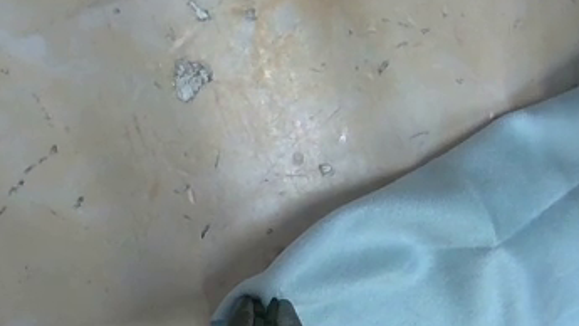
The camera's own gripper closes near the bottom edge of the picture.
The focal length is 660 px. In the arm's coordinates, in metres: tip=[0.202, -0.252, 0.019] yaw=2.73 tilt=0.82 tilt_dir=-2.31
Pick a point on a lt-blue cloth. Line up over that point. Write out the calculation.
Lt-blue cloth: at (490, 266)
Spot straight below the gripper: (255, 308)
Error right in the picture ≈ 0.062 m
Error up in the picture ≈ 0.008 m
Picture right, in the arm's axes = (cos(yaw), sin(yaw)) = (cos(2.73), sin(2.73)) = (-0.916, 0.400)
Picture up, in the arm's axes = (-sin(yaw), cos(yaw)) = (-0.400, -0.916)
Move = error right × picture right + error up × picture up = 0.062 × (-0.916, 0.400) + 0.008 × (-0.400, -0.916) = (-0.060, 0.017) m
Goal = tip + move = (0.202, -0.252) + (-0.060, 0.017) = (0.142, -0.235) m
Distance to move = √((-0.060)² + 0.017²) = 0.062 m
Lined up before the move (within 0.02 m)? 0.062 ≥ 0.02, so no
